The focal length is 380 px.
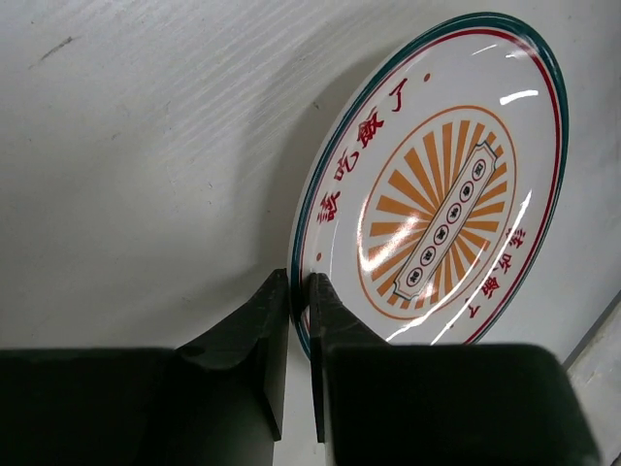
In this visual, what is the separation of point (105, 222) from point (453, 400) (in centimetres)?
11.6

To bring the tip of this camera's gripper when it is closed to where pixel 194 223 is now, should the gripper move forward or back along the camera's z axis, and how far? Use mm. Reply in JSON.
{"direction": "back", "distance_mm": 18}

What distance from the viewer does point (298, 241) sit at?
14.6cm

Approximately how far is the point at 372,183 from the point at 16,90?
117 mm

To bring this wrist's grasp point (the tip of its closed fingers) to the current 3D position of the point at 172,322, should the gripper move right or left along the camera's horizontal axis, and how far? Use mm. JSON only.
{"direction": "left", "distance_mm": 46}

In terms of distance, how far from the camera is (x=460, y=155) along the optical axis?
17.6cm

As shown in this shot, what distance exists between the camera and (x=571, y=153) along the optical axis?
0.246 m

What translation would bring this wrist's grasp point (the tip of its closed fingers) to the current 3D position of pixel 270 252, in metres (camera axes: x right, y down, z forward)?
(-0.011, -0.011, 0.001)

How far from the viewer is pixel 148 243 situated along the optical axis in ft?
0.411

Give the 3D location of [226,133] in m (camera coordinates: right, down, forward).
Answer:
(-0.029, -0.035, 0.127)

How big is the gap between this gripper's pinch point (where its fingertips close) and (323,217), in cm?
2.6

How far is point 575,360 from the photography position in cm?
38.4

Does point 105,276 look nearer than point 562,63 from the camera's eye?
Yes

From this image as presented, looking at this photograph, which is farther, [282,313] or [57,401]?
[282,313]

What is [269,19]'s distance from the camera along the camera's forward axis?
0.399 ft

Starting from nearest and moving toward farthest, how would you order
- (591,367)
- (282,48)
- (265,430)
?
(265,430)
(282,48)
(591,367)

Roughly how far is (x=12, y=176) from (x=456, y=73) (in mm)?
159

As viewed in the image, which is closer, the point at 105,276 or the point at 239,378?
the point at 239,378

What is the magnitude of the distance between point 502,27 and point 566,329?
0.975 ft

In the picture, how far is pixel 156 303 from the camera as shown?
0.133 metres

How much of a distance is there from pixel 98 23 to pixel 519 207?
0.687 ft

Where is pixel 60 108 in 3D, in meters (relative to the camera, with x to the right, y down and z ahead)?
(-0.068, -0.035, 0.101)

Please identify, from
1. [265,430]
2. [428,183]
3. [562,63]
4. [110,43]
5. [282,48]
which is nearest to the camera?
[265,430]

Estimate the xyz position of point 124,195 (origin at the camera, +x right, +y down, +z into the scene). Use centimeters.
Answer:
(-5.8, -1.3, 11.7)

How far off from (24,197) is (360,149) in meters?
0.110

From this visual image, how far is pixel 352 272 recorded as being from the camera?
0.546 feet

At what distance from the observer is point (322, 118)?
0.467 ft
